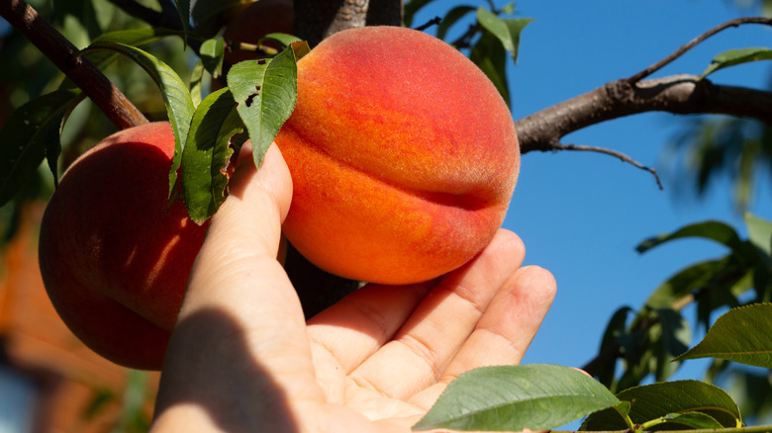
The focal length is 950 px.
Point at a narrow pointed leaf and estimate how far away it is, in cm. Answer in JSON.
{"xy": [167, 91], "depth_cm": 27.9}
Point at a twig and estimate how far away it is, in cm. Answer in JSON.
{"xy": [613, 154], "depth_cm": 39.7}
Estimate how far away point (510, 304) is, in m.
0.35
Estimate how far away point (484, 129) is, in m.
0.30
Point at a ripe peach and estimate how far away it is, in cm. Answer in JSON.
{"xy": [395, 157], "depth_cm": 28.5}
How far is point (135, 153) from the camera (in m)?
0.30
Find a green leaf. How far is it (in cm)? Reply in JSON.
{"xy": [667, 404], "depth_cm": 27.0}
